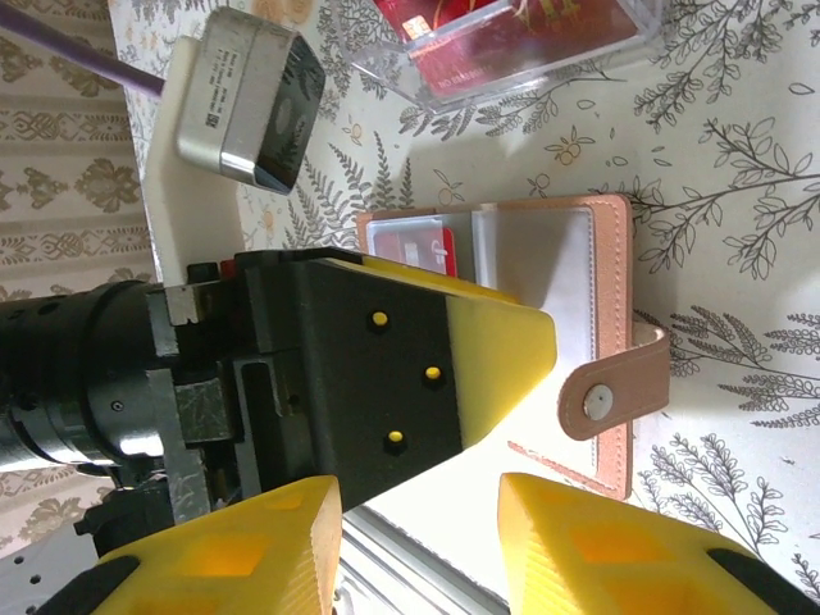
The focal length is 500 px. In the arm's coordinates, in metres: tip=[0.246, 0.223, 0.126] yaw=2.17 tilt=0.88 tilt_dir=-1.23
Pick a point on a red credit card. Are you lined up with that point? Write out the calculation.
Red credit card: pixel (413, 245)
Going straight down, the gripper lands at: (605, 397)
Error right in the image ≈ -0.114 m
Error up in the image ≈ 0.030 m
Image right, in the arm's axes = (cos(yaw), sin(yaw)) = (cos(2.17), sin(2.17)) = (-0.564, 0.826)
Image up, in the arm's axes = (-sin(yaw), cos(yaw)) = (-0.826, -0.564)
Move = error right × image right + error up × image up = -0.114 × (-0.564, 0.826) + 0.030 × (-0.826, -0.564) = (0.040, -0.111) m
New position = tip + move = (0.246, 0.223) + (0.040, -0.111) = (0.286, 0.112) m
Distance to move = √(0.040² + (-0.111)²) = 0.118 m
Lined up (within 0.02 m)? 0.118 ≥ 0.02, so no
